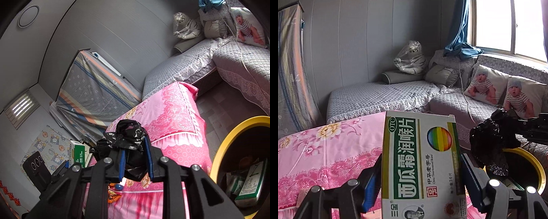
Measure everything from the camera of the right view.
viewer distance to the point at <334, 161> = 37.2cm.
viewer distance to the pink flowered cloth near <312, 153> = 38.6cm.
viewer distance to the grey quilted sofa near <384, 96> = 130.5cm.
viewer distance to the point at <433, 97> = 130.0cm.
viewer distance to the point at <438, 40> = 230.7cm.
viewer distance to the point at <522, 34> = 119.0cm.
